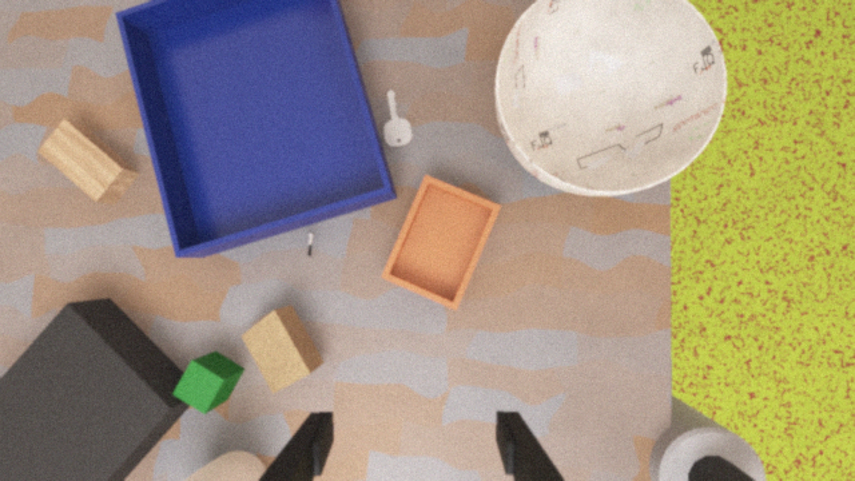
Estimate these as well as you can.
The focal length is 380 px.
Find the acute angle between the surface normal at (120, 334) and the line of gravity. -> ~90 degrees
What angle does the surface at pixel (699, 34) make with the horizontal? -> ~87 degrees
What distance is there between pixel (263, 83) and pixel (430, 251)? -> ~24.5 centimeters
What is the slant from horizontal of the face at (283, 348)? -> ~32 degrees
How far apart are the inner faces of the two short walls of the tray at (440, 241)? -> ~9.4 centimeters
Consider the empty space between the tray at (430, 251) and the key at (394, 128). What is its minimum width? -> ~4.1 centimeters
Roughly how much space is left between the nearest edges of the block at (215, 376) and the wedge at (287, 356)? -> ~1.2 centimeters
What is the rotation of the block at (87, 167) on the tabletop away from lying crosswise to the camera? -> ~39 degrees
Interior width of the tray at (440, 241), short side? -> ~6.5 centimeters
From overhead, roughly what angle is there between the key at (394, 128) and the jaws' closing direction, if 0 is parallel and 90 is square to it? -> ~80 degrees
